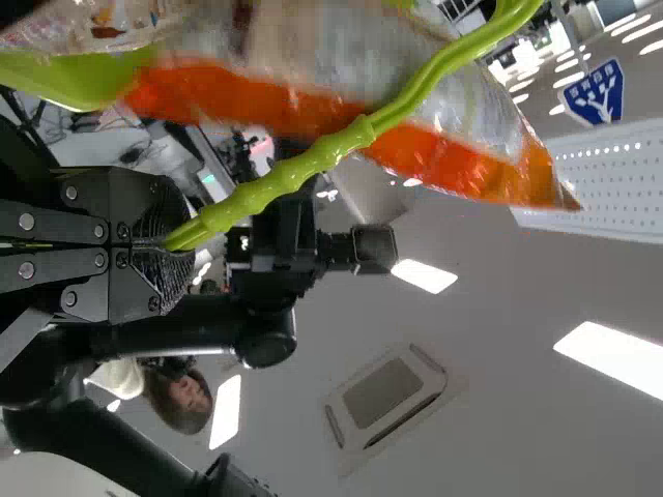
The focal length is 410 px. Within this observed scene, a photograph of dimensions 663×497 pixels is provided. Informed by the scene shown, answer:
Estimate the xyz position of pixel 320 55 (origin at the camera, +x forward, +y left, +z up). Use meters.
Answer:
(0.157, 0.004, 0.073)

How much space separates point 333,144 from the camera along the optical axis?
16.3cm

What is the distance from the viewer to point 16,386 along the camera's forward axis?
42.6 centimetres

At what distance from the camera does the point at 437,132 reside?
6.94 inches

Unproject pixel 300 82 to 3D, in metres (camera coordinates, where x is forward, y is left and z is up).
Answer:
(0.158, 0.012, 0.063)

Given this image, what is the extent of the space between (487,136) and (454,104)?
0.072 feet

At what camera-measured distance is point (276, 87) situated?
0.523ft

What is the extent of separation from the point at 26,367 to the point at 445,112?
1.621 ft

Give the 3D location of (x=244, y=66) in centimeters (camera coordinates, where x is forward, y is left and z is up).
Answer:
(15.5, 3.3, 6.8)

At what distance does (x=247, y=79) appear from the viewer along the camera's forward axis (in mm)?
157

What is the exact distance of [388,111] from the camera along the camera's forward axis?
162 mm

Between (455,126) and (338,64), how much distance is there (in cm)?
5.8

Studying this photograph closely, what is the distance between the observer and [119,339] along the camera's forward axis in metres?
0.463

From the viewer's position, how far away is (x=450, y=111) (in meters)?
0.174

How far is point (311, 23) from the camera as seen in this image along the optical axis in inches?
6.16

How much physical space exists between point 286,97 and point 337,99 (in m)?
0.020
